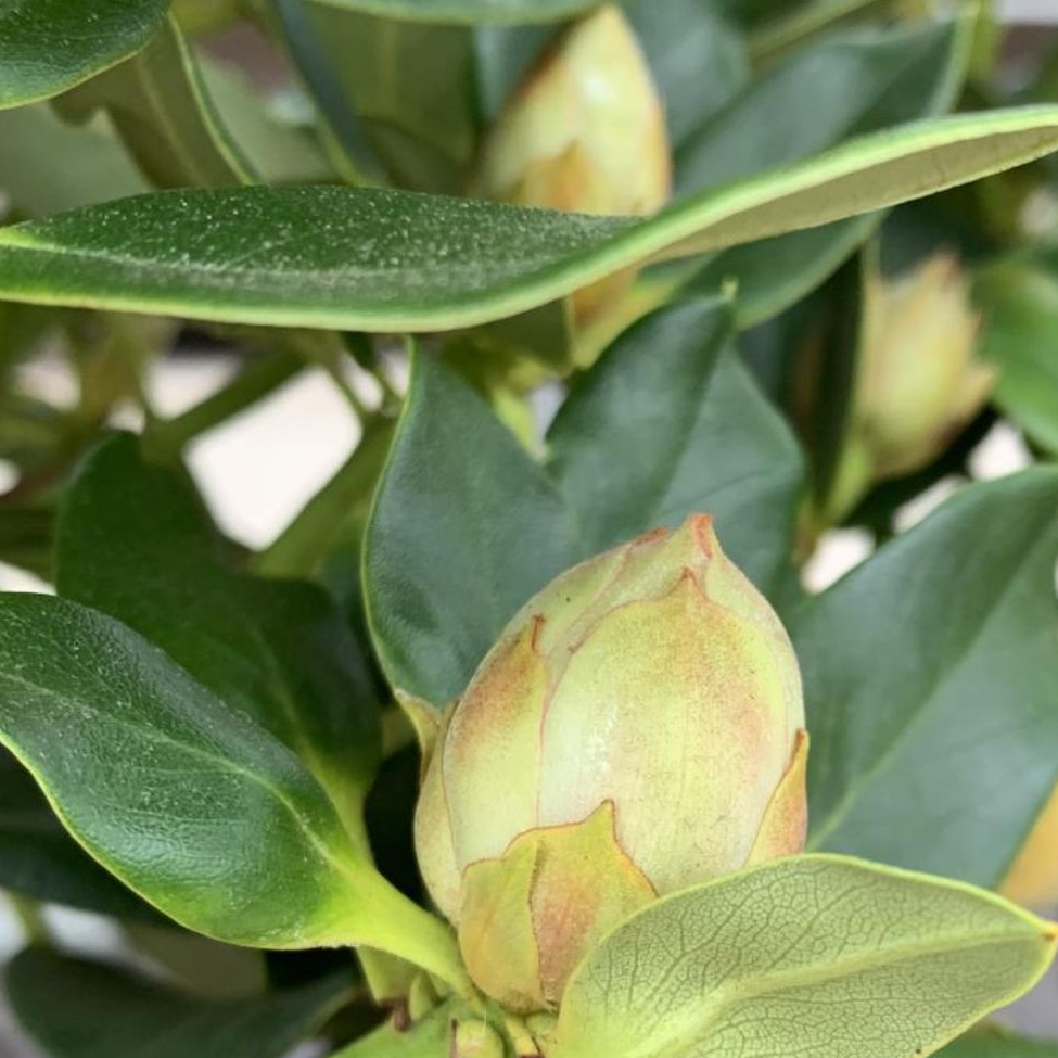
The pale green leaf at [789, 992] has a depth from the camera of 169 mm.
